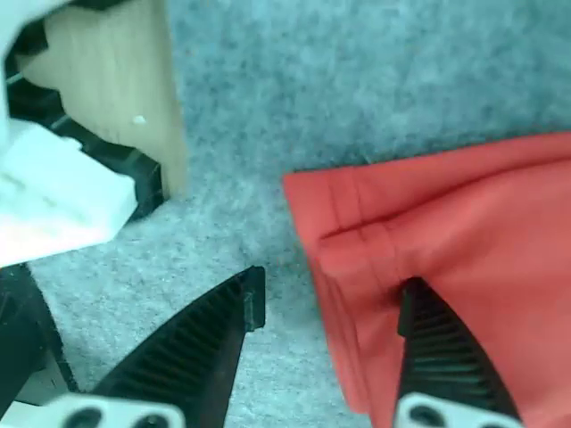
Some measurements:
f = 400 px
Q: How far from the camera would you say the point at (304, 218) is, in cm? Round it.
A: Seen from the camera, the point at (304, 218) lies at a depth of 11 centimeters.
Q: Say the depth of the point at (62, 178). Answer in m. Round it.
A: The camera sees the point at (62, 178) at a depth of 0.10 meters.
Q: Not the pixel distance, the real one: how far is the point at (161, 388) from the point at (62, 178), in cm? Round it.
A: The point at (161, 388) and the point at (62, 178) sit about 5 centimeters from each other.
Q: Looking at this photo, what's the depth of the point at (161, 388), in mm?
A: The camera sees the point at (161, 388) at a depth of 82 millimeters.
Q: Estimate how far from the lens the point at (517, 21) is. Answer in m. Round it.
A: The point at (517, 21) lies at roughly 0.07 meters from the camera.
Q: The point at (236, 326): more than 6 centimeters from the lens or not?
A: yes
